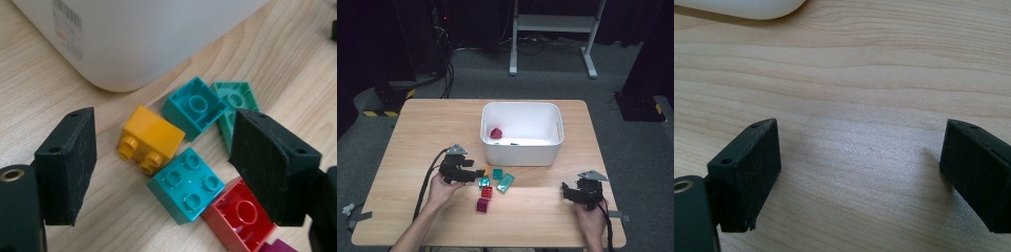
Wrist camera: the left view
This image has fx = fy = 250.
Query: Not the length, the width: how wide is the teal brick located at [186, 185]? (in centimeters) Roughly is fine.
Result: 3 centimetres
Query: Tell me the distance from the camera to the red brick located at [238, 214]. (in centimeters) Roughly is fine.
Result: 15 centimetres
